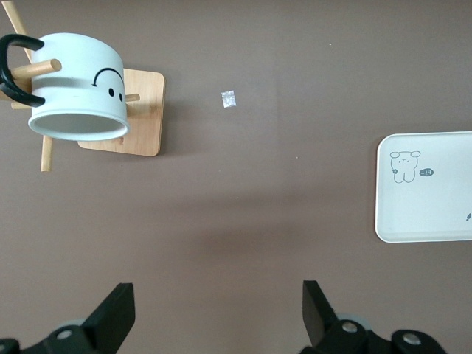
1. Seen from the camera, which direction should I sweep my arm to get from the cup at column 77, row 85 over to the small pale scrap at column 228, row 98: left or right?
Right
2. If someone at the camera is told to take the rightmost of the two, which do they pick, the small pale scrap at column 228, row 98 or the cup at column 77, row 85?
The small pale scrap
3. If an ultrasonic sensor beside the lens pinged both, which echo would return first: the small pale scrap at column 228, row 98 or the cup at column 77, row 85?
The cup
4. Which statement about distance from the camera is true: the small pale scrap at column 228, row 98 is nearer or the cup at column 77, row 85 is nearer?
The cup is nearer
